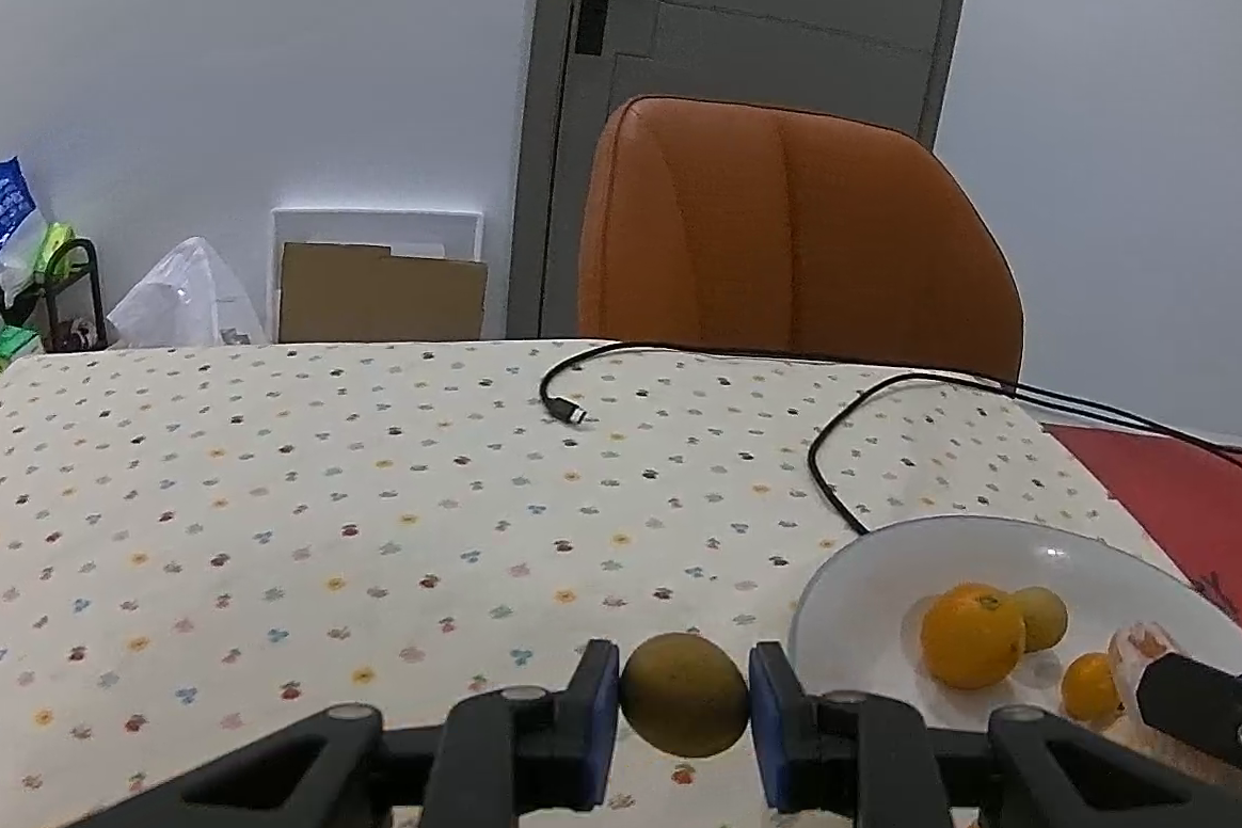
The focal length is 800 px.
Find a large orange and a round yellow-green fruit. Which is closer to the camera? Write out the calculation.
Large orange: pixel (972, 629), depth ~ 26.1 cm
Round yellow-green fruit: pixel (682, 686), depth ~ 13.2 cm
Compare the depths: 13.2 < 26.1
Answer: round yellow-green fruit
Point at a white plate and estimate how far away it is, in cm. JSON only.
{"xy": [865, 600], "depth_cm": 27.5}
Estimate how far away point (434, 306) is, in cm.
158.3
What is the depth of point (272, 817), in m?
0.065
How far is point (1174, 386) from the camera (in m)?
0.977
